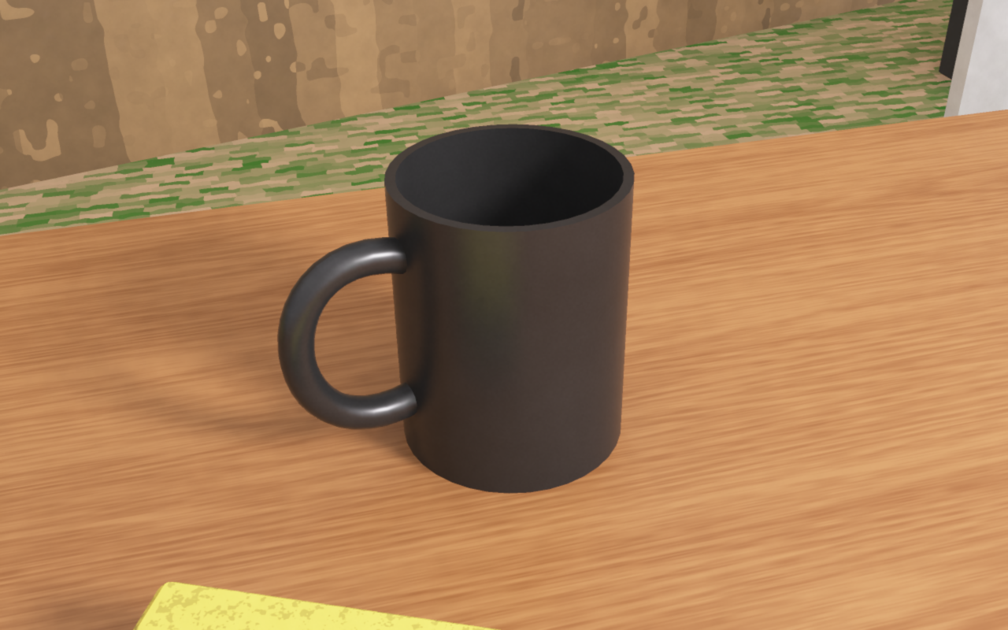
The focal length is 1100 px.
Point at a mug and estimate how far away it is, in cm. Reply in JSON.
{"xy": [490, 306], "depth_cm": 28.9}
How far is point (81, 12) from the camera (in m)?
2.241
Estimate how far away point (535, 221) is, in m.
0.348
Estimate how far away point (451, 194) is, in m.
0.338
